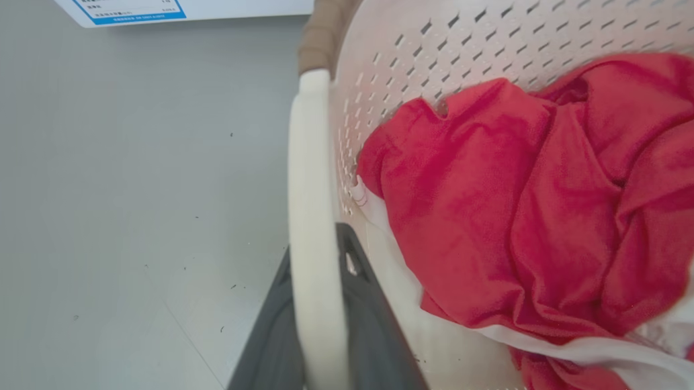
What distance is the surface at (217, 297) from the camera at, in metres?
0.235
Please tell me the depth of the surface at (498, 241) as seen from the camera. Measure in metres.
0.195
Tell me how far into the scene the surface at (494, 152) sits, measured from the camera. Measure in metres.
0.195
